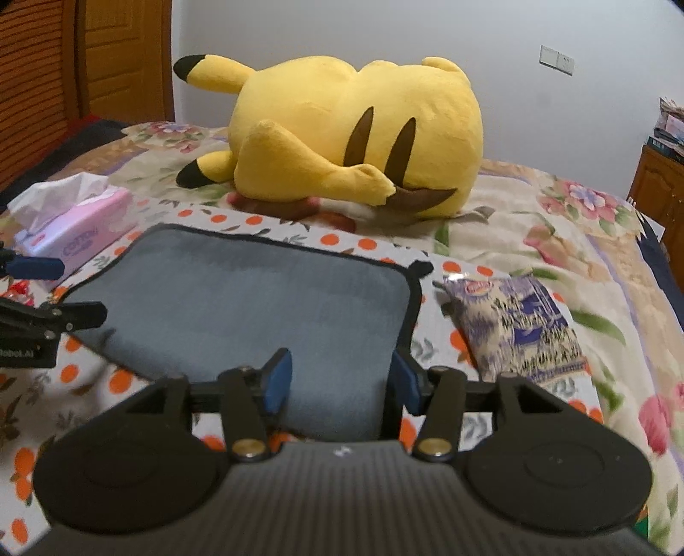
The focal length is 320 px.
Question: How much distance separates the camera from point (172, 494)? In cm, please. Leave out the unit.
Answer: 4

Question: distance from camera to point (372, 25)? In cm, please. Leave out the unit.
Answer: 105

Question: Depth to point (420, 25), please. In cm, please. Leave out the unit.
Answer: 99

